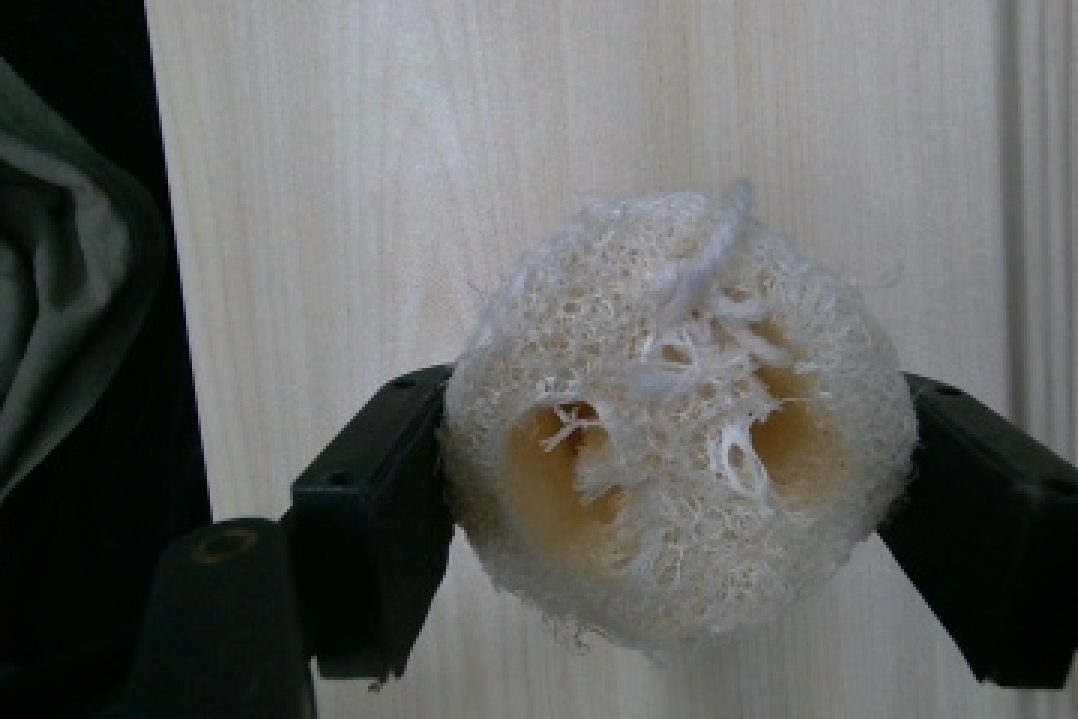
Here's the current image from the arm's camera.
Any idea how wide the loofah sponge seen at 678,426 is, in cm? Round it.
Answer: Just about 5 centimetres.
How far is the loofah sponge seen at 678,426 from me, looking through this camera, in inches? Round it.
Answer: It's 3 inches away.
